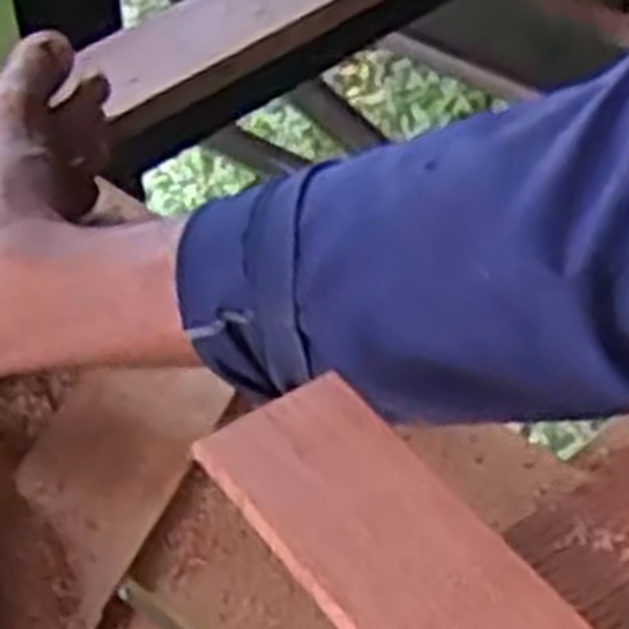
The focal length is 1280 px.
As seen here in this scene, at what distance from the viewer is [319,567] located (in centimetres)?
43.3

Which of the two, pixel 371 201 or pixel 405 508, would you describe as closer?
pixel 405 508

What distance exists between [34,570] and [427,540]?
189 mm

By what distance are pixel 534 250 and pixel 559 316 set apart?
0.027 metres

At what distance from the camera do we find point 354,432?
0.483 meters

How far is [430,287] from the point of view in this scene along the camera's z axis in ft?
1.720

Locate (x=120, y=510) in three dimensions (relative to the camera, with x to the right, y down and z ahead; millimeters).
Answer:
(-88, 88, 565)

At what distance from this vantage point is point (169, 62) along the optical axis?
2.926 feet

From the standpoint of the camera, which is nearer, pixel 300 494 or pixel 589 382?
pixel 300 494

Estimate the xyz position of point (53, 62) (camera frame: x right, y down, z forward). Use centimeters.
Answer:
(-14.2, -13.5, 71.0)

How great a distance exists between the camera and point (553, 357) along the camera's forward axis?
52.6cm

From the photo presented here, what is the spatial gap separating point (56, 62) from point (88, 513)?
0.271m

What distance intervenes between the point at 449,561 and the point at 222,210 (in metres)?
0.202

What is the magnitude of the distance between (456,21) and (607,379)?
739mm

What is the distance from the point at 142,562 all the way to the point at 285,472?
120 millimetres

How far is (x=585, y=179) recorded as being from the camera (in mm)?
509

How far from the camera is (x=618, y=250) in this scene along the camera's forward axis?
495 millimetres

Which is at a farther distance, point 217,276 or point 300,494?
point 217,276

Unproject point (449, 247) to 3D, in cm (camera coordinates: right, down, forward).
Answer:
(5.4, -2.6, 52.2)

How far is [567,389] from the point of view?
549mm

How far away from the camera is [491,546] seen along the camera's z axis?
1.441 ft
